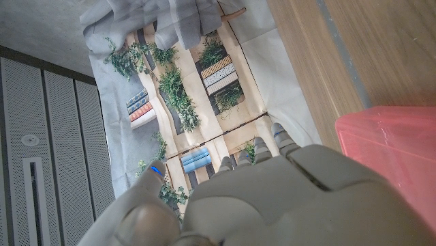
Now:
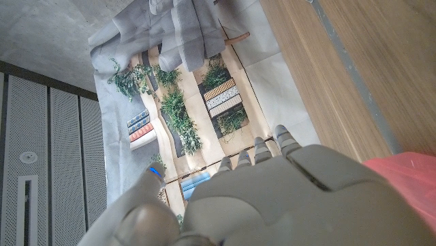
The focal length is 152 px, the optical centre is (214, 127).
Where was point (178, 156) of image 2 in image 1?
[178, 133]
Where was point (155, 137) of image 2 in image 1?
[155, 116]
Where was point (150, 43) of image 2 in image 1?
[145, 20]
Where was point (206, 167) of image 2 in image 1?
[205, 142]
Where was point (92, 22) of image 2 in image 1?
[82, 0]
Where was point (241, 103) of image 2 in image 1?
[237, 80]
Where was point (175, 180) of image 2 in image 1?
[176, 156]
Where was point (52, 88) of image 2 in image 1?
[45, 71]
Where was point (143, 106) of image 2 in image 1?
[141, 85]
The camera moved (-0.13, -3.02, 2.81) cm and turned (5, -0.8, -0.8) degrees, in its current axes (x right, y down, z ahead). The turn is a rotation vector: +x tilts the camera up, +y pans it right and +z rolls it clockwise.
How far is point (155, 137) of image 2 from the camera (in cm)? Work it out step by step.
Match in image 1: (155, 116)
Lens distortion: small
Corrected for the turn = (155, 116) rotated by (-5, 0.8, 0.8) degrees = (158, 129)
Disparity in y = 129 - 137 = -8 px, too small to triangulate
Depth: about 68.7 cm
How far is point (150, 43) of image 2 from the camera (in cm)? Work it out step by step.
Match in image 1: (145, 20)
Lens distortion: small, but non-square pixels can throw off triangulation
Depth: about 74.1 cm
